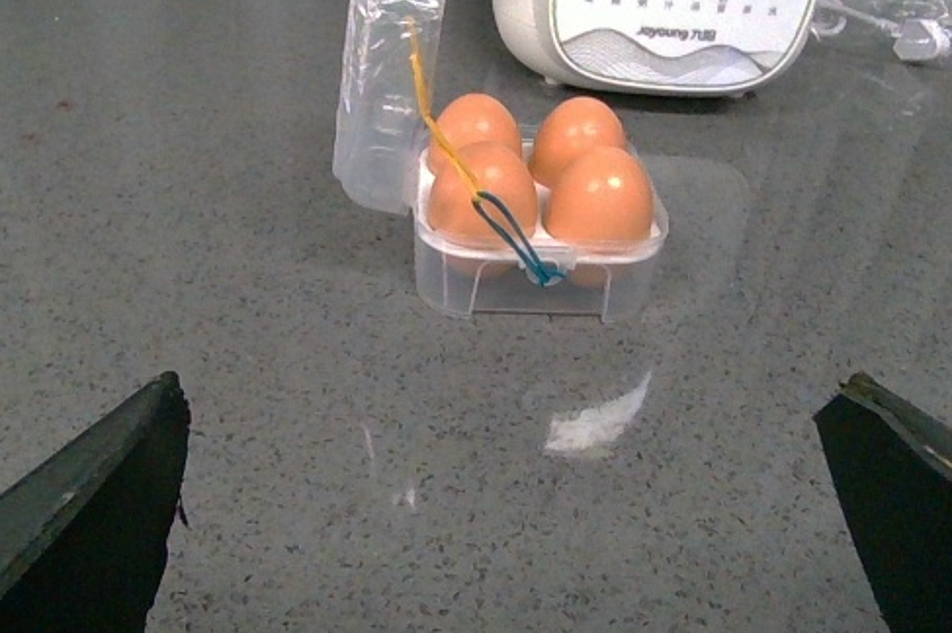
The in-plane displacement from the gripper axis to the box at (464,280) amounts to 0.003 metres to the right and 0.095 metres down.
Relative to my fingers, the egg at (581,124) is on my right.
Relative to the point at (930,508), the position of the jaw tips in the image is higher.
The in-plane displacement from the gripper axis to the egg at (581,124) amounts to 0.054 metres to the right and 0.055 metres down.
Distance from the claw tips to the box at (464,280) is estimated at 0.200 metres.
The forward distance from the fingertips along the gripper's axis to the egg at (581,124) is 0.235 metres.
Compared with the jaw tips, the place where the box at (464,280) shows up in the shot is higher.
